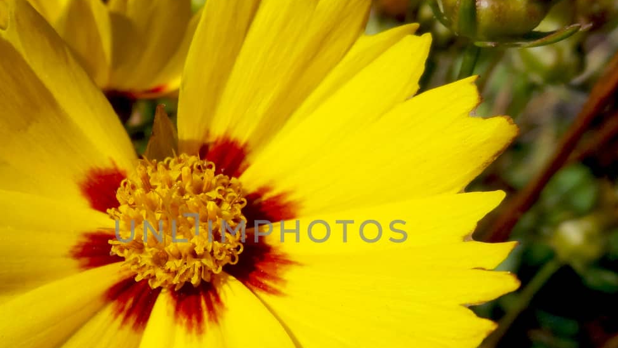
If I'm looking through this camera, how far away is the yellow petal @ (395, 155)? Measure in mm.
81 millimetres
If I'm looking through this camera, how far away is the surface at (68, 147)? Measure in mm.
85 millimetres
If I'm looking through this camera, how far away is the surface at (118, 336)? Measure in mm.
84 millimetres
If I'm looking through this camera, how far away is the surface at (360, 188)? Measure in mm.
83 millimetres
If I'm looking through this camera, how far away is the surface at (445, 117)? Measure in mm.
79 millimetres
